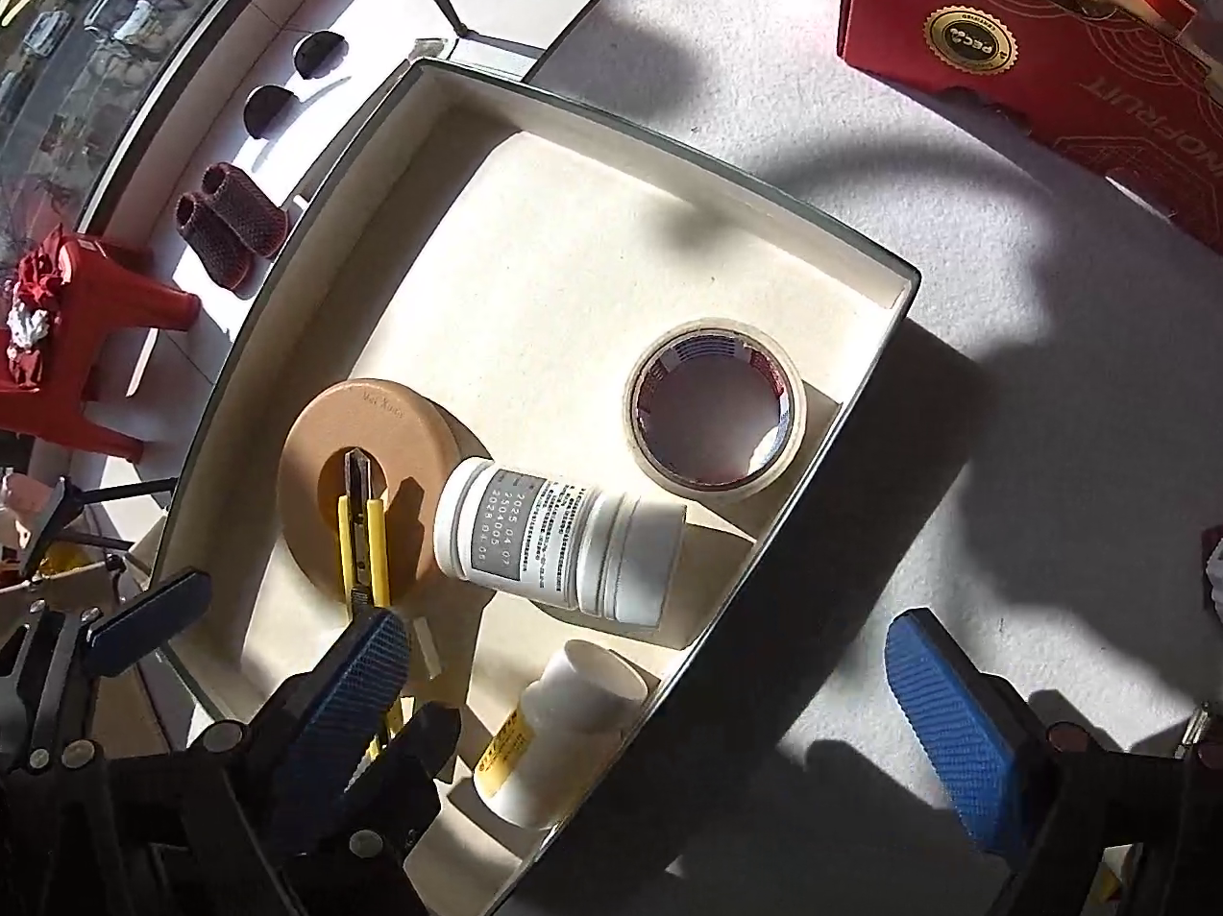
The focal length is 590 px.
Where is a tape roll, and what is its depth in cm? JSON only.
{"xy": [717, 396], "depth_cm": 19.2}
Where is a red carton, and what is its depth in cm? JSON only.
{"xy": [1032, 5], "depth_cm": 11.8}
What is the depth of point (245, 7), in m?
0.848
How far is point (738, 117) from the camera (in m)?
0.203
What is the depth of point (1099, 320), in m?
0.174
